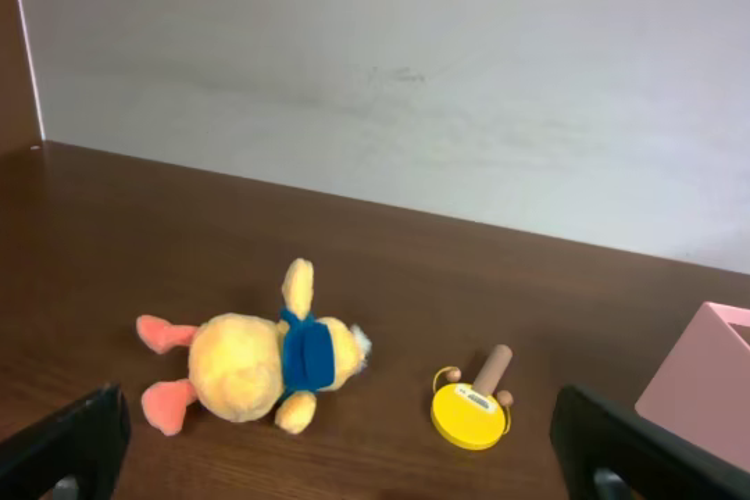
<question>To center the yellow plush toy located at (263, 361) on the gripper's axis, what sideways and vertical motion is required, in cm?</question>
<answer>left 4.8 cm, then down 10.7 cm</answer>
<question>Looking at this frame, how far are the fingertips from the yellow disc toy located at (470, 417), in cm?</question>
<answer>24.6 cm</answer>
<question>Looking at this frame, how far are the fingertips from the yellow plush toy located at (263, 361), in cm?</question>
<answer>18.5 cm</answer>
